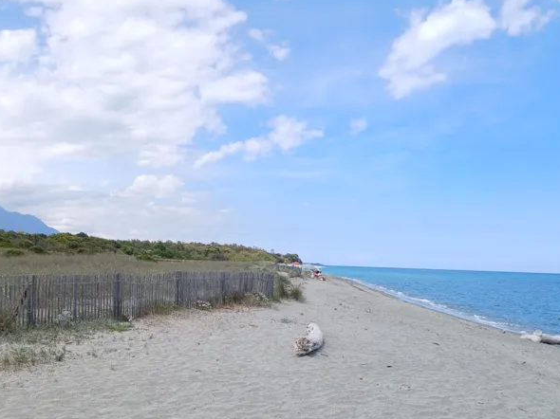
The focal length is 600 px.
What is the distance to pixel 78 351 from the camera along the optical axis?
401 inches

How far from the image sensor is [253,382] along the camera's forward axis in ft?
28.1

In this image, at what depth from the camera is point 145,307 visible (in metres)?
14.5

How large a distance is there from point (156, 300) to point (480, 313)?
22.2 metres

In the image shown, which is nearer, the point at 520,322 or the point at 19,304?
the point at 19,304

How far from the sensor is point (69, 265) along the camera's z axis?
23299 millimetres

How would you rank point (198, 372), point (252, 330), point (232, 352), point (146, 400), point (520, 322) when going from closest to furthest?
point (146, 400)
point (198, 372)
point (232, 352)
point (252, 330)
point (520, 322)

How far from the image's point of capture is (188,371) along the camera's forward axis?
902 cm

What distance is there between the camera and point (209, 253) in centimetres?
5929

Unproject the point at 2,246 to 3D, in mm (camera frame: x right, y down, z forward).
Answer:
(-15776, 2168, 33837)

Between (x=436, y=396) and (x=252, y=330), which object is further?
(x=252, y=330)

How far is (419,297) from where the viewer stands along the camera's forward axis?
1716 inches

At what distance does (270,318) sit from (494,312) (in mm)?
21335

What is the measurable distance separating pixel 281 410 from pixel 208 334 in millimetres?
5654

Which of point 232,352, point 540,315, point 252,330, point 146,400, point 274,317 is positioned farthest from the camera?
point 540,315

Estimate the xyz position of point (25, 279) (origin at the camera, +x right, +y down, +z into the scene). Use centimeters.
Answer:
(-505, 140, 1178)

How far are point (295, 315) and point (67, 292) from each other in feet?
22.0

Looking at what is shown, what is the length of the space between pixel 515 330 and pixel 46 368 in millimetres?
19690

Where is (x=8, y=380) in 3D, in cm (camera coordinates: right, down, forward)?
(-371, 234, 805)

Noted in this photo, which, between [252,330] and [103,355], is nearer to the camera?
[103,355]

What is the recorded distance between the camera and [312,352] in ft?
35.9

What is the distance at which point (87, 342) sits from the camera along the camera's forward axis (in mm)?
10967

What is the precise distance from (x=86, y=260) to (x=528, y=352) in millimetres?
19496
